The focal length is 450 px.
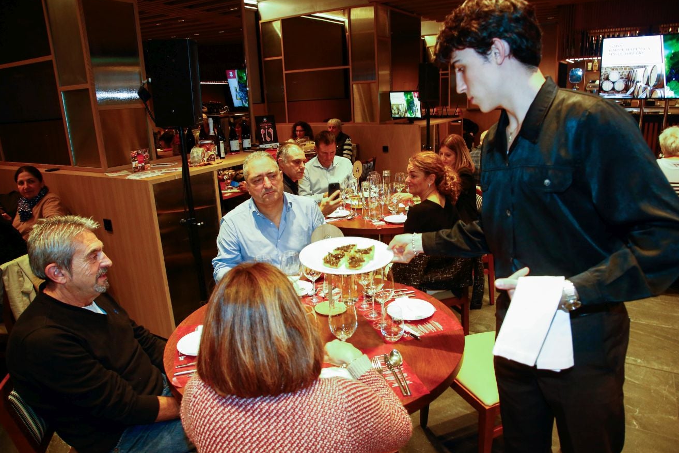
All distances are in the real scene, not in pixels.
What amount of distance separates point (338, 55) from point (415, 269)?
8219mm

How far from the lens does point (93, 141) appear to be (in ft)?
11.7

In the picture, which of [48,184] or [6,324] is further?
[48,184]

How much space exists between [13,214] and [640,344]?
5548 mm

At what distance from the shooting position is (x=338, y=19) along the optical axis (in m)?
9.67

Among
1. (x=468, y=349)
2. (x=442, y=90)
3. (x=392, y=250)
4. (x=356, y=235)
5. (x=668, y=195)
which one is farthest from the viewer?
(x=442, y=90)

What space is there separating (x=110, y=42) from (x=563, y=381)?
148 inches

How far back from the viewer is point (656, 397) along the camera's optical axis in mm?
2764

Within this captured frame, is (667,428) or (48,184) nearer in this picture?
(667,428)

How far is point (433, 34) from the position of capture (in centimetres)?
1231

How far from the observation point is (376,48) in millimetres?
7528

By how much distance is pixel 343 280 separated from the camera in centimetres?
207

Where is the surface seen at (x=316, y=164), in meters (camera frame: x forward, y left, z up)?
(5.09, 0.26, 0.71)

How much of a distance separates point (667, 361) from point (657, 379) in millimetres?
267

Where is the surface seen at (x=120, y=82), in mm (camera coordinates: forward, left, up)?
(3550, 1745, 1141)

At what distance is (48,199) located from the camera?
369 centimetres

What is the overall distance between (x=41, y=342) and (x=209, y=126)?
4302 millimetres

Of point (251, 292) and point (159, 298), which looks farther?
point (159, 298)

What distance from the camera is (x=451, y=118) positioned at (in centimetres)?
940

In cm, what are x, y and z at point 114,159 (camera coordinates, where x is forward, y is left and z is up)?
(362, 182, 54)

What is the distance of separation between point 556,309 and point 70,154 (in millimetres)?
3999

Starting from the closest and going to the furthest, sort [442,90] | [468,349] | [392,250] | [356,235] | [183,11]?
[392,250] < [468,349] < [356,235] < [183,11] < [442,90]

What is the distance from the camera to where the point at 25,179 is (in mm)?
3734
